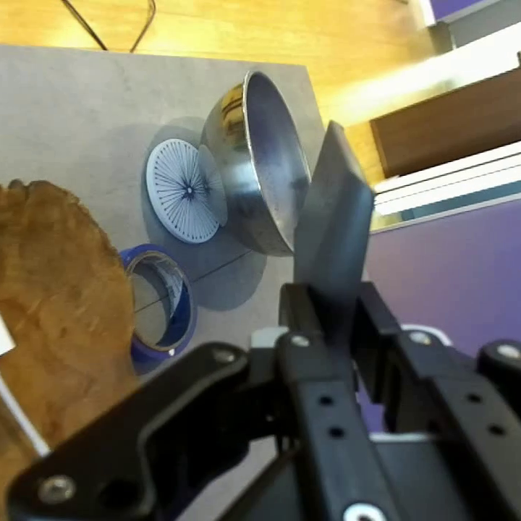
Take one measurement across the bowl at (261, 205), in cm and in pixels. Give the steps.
True size ≈ 16.1 cm
Opposite edges: (234, 86), (275, 255)
Size in the image = sqrt((275 - 234)^2 + (255 - 86)^2) = 174 px
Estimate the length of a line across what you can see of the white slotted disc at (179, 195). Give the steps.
True size ≈ 10.0 cm
Opposite edges: (162, 142), (195, 243)
Size in the image = sqrt((195 - 162)^2 + (243 - 142)^2) = 106 px
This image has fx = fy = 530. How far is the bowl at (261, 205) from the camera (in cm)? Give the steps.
Distance = focal length * true size / size in the image = 530 * 16.1 / 174 = 49.0 cm
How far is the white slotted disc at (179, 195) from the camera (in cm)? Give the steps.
Distance = focal length * true size / size in the image = 530 * 10.0 / 106 = 50.0 cm
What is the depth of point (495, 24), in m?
4.270
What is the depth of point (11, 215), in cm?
31.8
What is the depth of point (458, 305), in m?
1.459
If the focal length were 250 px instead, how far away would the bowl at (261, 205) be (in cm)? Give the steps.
Distance = focal length * true size / size in the image = 250 * 16.1 / 174 = 23.1 cm
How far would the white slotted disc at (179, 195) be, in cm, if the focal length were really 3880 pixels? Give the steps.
Distance = focal length * true size / size in the image = 3880 * 10.0 / 106 = 366.0 cm
